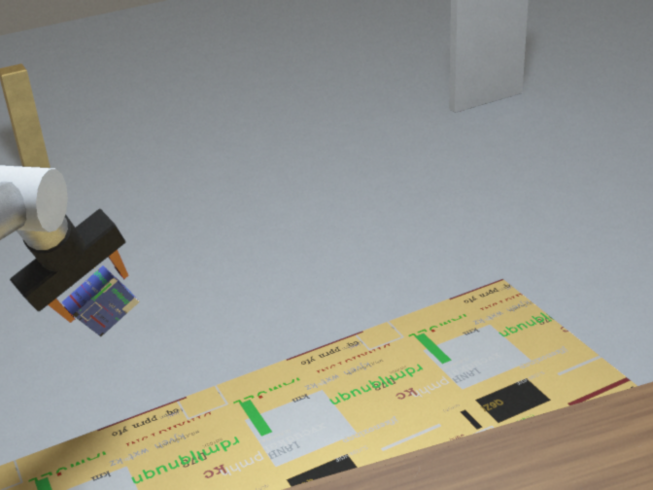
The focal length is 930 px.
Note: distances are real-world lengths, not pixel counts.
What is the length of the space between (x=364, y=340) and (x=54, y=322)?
4.558ft

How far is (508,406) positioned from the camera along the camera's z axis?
4.232ft

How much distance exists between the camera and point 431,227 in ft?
9.397

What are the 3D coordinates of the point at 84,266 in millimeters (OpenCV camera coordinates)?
(-287, 26, 1099)

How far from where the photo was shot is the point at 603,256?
268.5 cm

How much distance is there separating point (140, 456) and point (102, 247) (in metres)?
0.317

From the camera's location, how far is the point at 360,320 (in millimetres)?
2492

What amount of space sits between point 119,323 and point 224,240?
474 millimetres

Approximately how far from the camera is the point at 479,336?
55.99 inches

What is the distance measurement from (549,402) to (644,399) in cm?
78.4

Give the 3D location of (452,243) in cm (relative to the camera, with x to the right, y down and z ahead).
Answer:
(37.5, -0.4, 278.4)

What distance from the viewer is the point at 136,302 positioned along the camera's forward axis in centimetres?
124.6

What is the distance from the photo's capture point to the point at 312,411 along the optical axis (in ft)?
4.272

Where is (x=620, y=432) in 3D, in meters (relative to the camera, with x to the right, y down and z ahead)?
(0.160, 0.102, 0.509)

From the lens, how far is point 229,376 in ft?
7.629

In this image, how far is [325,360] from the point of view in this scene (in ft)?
4.576

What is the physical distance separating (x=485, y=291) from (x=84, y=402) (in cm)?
117.7

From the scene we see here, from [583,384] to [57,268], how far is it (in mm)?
738
